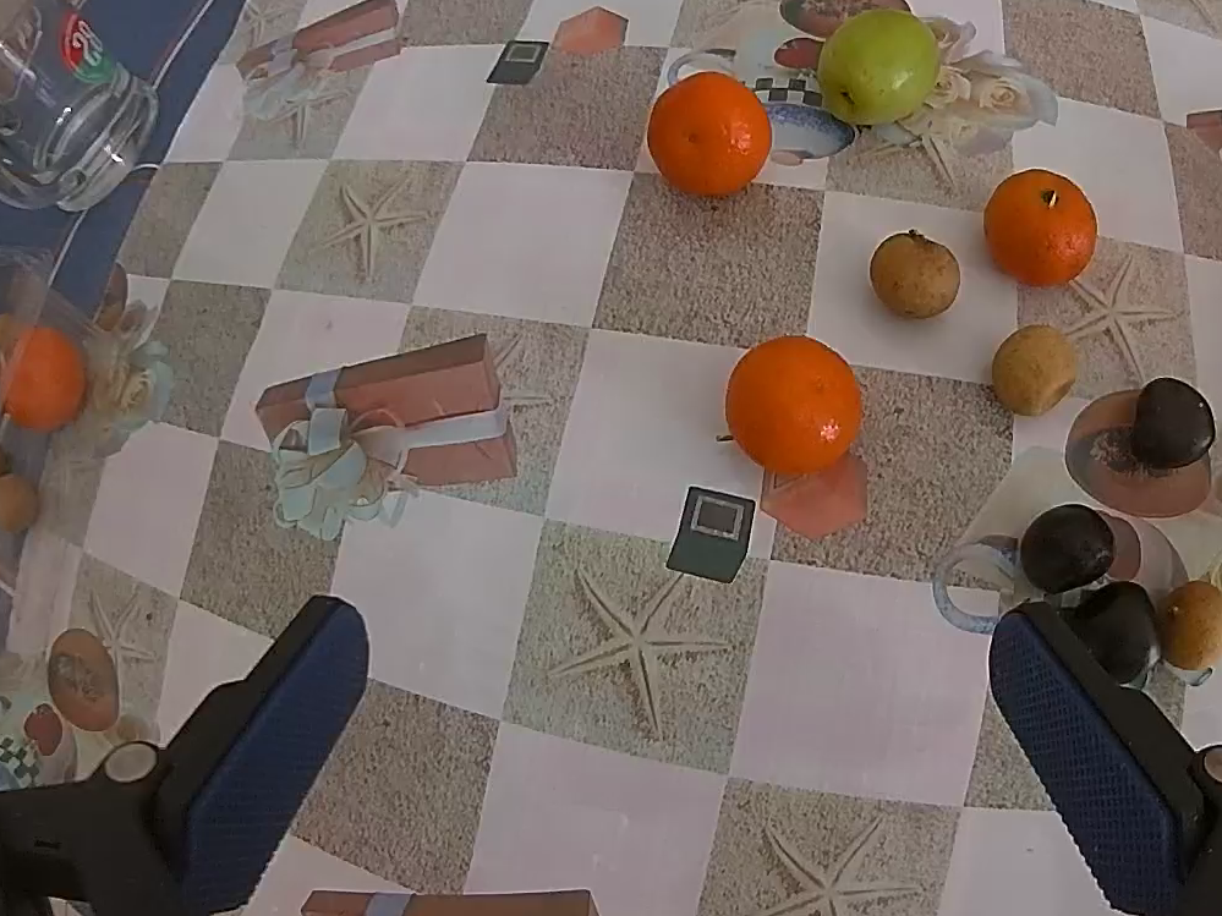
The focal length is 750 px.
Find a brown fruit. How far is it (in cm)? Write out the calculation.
Pixel: (914, 274)
Opposite edges: (872, 255), (954, 296)
Size in the image = √((954 − 872)² + (296 − 255)²) = 92 px
Actual size ≈ 2.7 cm
Distance from the camera = focal length × actual size ÷ size in the image = 750 × 2.7 ÷ 92 = 22.0 cm
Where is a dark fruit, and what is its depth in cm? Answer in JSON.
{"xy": [1070, 544], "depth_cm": 17.6}
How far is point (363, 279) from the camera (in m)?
0.258
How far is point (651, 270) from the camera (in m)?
0.243
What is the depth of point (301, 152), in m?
0.289
